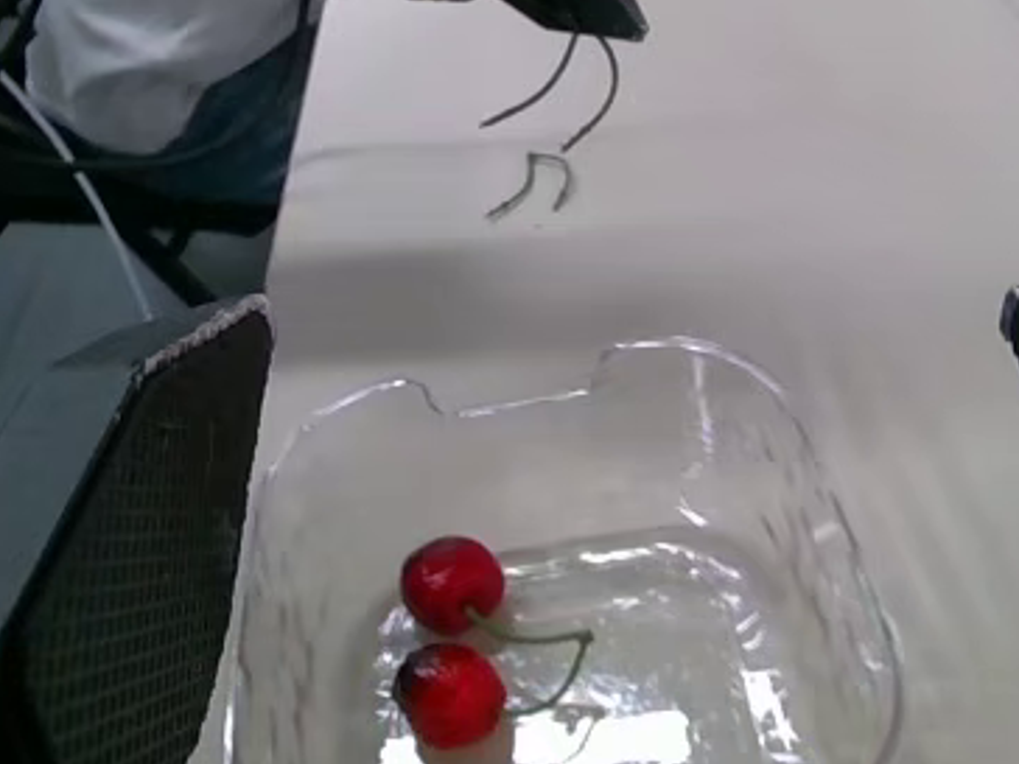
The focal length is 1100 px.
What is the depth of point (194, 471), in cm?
8.0
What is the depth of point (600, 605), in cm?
34.8
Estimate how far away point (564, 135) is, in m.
0.558
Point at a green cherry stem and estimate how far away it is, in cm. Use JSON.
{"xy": [505, 636], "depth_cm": 34.0}
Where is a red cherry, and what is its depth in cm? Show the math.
Pixel: (449, 692)
Endpoints: (424, 648), (478, 740)
Size in the image = √((478 − 424)² + (740 − 648)²) = 107 px
Actual size ≈ 2.9 cm
Depth = focal length × actual size ÷ size in the image = 1100 × 2.9 ÷ 107 = 29.8 cm
